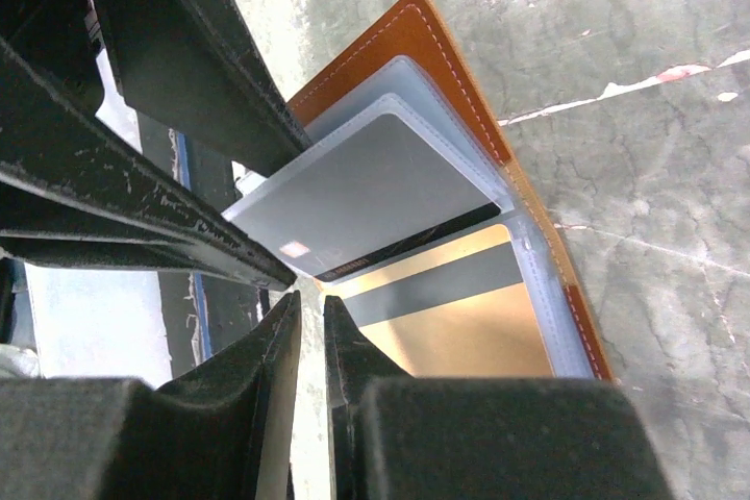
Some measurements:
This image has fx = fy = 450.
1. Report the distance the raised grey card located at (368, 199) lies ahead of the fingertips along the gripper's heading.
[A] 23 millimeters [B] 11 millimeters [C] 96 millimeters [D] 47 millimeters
[A] 23 millimeters
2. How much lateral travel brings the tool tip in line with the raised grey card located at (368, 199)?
right 19 millimeters
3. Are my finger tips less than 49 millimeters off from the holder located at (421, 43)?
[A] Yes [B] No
[B] No
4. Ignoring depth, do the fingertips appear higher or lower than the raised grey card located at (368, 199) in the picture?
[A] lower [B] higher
[A] lower
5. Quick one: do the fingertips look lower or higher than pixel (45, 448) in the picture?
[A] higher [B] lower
[A] higher
